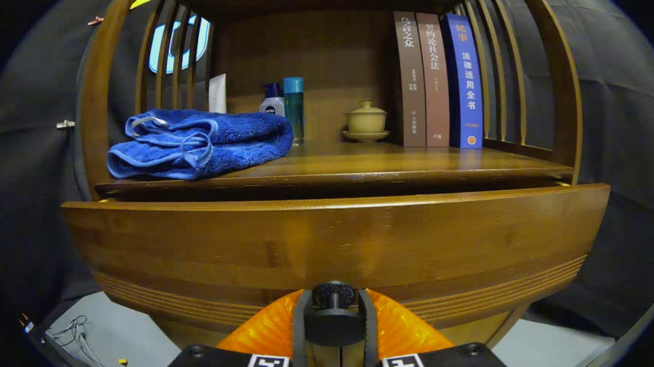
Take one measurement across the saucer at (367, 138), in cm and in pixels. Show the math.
Actual size ≈ 6.6 cm
Edge pixels: (346, 136), (383, 137)
Apparent size = sqrt((383 - 346)^2 + (137 - 136)^2) = 37 px
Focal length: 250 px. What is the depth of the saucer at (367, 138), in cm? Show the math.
Depth = focal length * actual size / apparent size = 250 * 6.6 / 37 = 44.6 cm
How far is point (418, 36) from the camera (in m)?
0.304
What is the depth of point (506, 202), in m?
0.140
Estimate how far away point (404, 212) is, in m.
0.138
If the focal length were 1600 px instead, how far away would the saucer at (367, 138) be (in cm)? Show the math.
Depth = focal length * actual size / apparent size = 1600 * 6.6 / 37 = 285.4 cm
